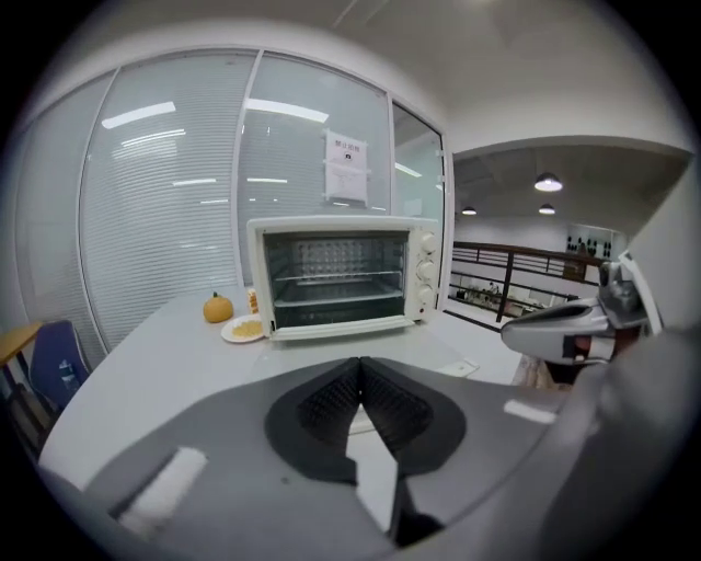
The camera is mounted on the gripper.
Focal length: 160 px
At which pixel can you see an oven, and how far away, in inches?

(x=340, y=272), 23.0 inches

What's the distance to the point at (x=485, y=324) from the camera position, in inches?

59.6

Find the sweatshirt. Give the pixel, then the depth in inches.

No sweatshirt in this image

